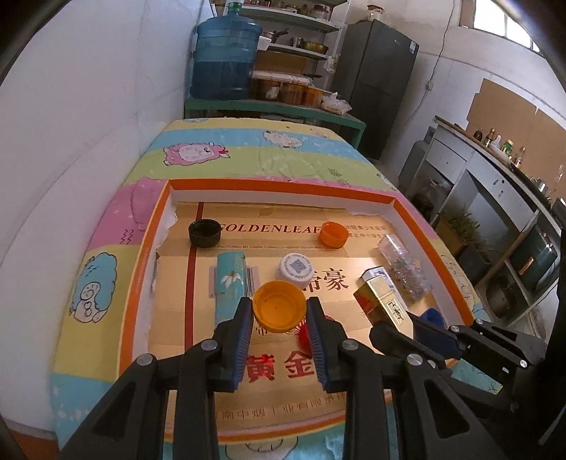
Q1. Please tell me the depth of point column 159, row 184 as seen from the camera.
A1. 25.1 cm

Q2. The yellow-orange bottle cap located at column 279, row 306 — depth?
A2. 12.2 cm

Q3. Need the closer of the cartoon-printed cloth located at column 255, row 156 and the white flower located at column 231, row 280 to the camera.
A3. the white flower

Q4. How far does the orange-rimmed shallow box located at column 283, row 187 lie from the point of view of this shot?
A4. 24.1 cm

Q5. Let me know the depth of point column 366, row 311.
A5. 13.5 cm

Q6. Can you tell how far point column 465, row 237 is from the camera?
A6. 93.4 cm

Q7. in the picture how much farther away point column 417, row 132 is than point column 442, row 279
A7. 139.1 cm

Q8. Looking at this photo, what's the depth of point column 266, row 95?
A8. 76.5 cm

